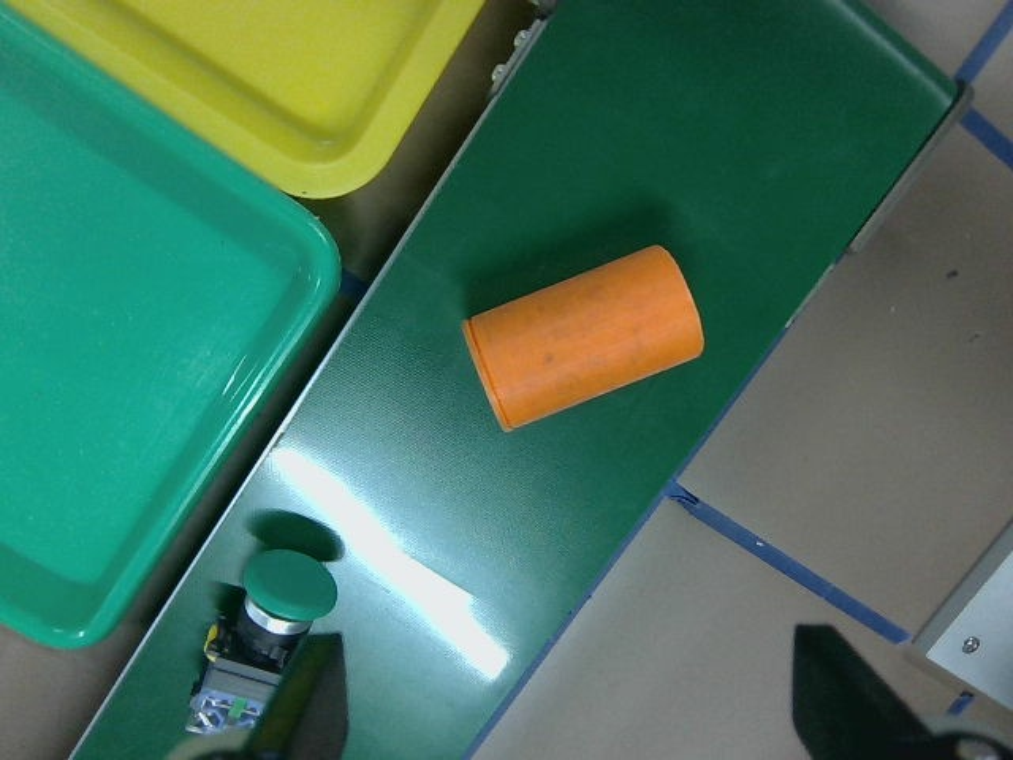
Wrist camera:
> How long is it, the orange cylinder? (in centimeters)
8.1 centimetres
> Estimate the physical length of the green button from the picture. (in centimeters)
3.8 centimetres
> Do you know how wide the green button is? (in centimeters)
2.6 centimetres
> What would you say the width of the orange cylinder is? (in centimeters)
4.5 centimetres
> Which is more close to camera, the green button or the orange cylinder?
The orange cylinder
